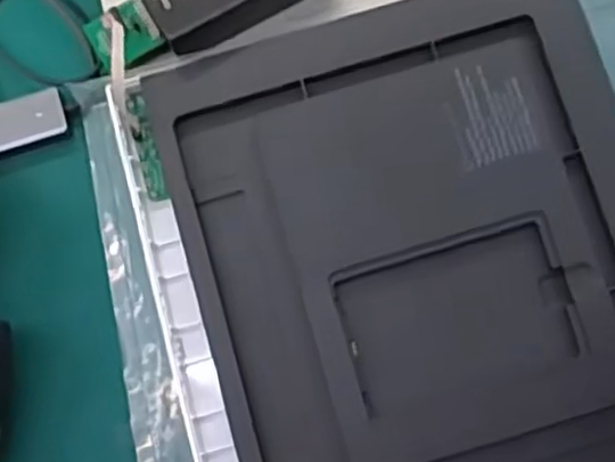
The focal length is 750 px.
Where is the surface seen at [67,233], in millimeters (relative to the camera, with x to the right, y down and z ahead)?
(-134, 2, 435)

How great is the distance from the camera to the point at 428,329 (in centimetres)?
39.5

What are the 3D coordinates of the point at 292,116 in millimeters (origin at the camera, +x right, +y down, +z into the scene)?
(-8, -62, 415)

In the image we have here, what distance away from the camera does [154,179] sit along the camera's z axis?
0.434 m

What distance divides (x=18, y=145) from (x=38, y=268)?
7.1cm

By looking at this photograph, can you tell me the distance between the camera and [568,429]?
1.228 ft

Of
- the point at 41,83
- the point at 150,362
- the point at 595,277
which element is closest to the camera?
the point at 595,277

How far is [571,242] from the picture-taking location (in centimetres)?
38.5

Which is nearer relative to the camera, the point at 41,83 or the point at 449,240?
the point at 449,240

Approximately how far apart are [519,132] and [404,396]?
15.6 cm

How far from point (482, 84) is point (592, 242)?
0.346ft

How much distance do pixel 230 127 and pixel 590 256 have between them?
0.206 m

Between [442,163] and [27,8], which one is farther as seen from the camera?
[27,8]

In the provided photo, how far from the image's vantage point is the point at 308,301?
396 millimetres

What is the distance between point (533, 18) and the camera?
1.373ft

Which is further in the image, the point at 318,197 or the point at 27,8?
the point at 27,8

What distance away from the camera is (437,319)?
0.395 metres

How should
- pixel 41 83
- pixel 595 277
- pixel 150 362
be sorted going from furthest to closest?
1. pixel 41 83
2. pixel 150 362
3. pixel 595 277

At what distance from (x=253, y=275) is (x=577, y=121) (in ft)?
0.642

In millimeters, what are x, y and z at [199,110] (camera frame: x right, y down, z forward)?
(-59, -66, 426)

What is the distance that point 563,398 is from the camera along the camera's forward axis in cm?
37.5

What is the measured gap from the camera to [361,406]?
0.382m

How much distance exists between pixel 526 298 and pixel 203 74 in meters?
0.215
